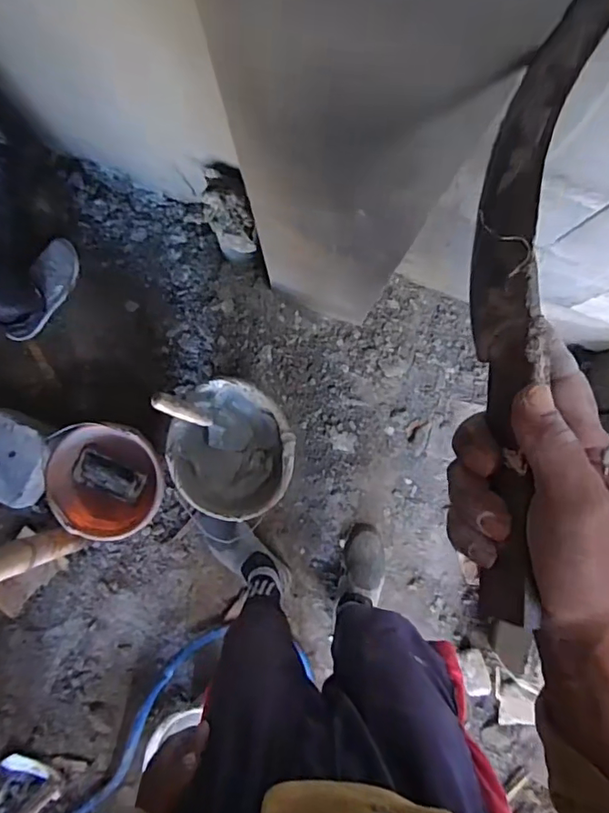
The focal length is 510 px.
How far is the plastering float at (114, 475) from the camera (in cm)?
112.2
